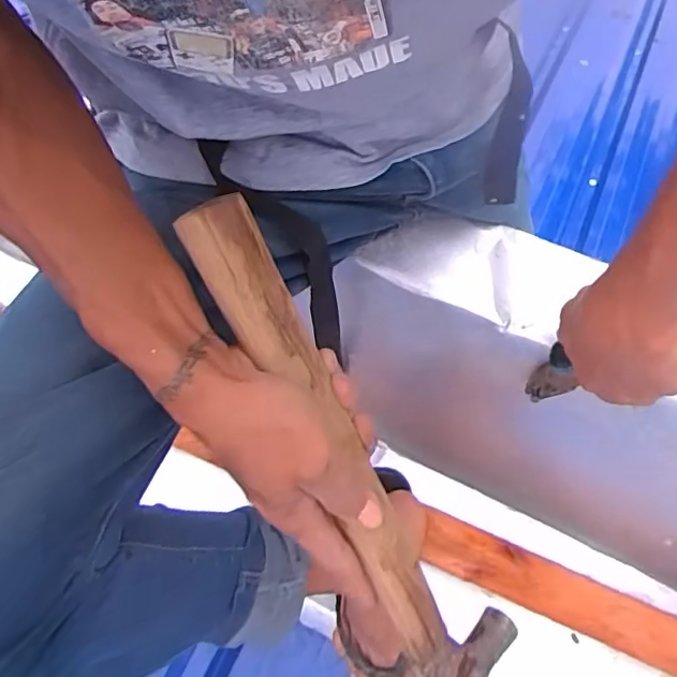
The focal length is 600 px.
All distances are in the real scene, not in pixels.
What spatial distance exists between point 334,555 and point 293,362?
0.11 meters

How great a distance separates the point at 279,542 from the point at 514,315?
26.7 centimetres

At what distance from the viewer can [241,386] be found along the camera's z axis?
0.31 metres

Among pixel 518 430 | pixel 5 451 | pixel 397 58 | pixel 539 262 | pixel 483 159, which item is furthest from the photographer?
pixel 518 430

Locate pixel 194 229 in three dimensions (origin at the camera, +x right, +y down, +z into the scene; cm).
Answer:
(-7.3, -5.7, 30.7)

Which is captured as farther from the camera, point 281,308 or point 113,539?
point 113,539

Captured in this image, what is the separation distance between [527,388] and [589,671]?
0.35 meters

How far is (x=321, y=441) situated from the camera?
31.4cm

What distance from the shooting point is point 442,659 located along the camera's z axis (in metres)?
0.39

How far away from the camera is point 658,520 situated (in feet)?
2.04

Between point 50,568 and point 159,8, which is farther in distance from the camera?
point 50,568

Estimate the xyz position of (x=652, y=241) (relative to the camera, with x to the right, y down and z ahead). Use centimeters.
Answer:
(16.3, -5.0, 29.8)

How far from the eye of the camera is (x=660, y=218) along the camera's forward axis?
0.957 ft

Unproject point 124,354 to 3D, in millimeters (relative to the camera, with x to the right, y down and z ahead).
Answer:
(-104, 7, 303)

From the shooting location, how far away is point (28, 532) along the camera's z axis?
0.33 meters

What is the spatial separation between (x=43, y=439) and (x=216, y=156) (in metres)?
0.19

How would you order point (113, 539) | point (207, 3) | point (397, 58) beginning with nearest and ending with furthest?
point (207, 3) < point (397, 58) < point (113, 539)

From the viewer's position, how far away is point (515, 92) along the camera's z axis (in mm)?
417

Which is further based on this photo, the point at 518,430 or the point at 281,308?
the point at 518,430

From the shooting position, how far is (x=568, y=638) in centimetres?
68.3

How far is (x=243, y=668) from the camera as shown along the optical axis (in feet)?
2.31

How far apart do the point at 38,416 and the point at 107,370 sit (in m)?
0.04

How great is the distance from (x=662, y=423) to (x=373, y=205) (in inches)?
12.20
